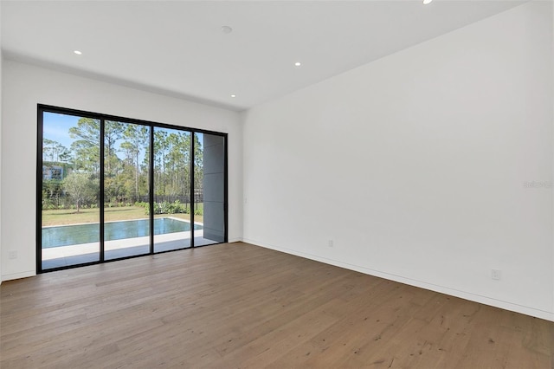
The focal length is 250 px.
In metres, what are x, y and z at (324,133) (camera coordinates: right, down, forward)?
(0.84, -0.90, 4.52)

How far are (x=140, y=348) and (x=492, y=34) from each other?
4.68 metres

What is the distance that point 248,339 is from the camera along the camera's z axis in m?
2.21

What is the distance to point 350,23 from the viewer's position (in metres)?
2.91

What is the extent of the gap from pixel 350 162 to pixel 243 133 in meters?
3.10

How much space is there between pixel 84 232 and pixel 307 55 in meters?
4.61

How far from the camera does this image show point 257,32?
3053mm

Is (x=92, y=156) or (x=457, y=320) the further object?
(x=92, y=156)

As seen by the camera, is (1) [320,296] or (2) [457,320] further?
(1) [320,296]

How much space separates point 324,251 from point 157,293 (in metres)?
2.68

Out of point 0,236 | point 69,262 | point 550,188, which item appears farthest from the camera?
point 69,262

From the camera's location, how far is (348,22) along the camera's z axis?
2883mm

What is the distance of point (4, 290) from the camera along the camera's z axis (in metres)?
3.23

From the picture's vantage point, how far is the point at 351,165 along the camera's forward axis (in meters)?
4.11

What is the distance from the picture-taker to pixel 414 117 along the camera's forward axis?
342cm

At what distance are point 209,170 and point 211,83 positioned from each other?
211cm

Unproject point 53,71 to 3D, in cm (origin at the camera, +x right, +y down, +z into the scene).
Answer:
(-348, -176, 396)

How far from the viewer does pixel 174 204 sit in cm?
529

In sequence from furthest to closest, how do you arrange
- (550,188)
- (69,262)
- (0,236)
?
(69,262) → (0,236) → (550,188)

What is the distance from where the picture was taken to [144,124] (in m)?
4.93

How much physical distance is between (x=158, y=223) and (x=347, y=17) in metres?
4.69

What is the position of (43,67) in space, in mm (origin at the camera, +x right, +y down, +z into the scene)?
(-3532, -1776, 3850)
